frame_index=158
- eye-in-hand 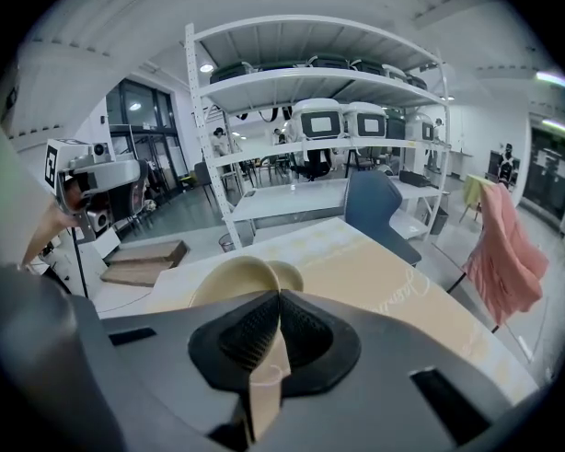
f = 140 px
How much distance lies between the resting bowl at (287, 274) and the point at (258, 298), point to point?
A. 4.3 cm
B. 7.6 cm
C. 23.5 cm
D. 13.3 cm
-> D. 13.3 cm
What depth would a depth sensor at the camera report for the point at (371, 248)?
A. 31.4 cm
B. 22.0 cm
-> A. 31.4 cm
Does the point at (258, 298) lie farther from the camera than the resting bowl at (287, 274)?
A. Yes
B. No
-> B. No
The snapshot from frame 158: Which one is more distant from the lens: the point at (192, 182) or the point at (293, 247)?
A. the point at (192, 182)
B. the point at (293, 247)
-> A. the point at (192, 182)
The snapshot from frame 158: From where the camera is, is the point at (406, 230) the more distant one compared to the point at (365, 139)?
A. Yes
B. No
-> A. Yes
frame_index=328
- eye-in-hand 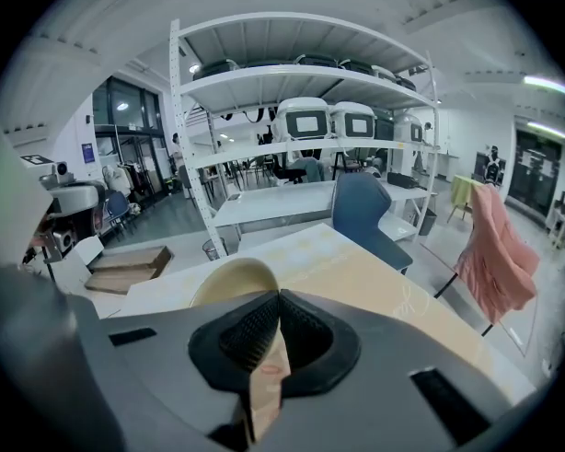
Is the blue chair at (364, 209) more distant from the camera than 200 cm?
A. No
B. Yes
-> A. No
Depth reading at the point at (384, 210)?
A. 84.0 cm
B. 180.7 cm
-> A. 84.0 cm
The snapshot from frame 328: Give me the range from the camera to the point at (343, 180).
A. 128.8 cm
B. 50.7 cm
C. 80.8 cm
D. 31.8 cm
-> C. 80.8 cm
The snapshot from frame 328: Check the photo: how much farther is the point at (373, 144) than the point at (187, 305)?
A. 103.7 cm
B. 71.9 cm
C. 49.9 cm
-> C. 49.9 cm
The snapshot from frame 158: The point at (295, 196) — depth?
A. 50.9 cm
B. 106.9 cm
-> B. 106.9 cm
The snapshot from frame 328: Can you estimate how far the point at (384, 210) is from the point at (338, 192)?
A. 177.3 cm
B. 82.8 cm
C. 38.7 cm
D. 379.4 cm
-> C. 38.7 cm
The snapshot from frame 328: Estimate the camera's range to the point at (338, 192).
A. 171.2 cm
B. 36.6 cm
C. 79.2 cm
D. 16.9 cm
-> C. 79.2 cm
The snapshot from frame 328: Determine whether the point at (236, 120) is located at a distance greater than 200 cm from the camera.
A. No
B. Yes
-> B. Yes
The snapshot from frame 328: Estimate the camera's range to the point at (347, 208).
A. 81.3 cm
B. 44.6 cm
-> A. 81.3 cm
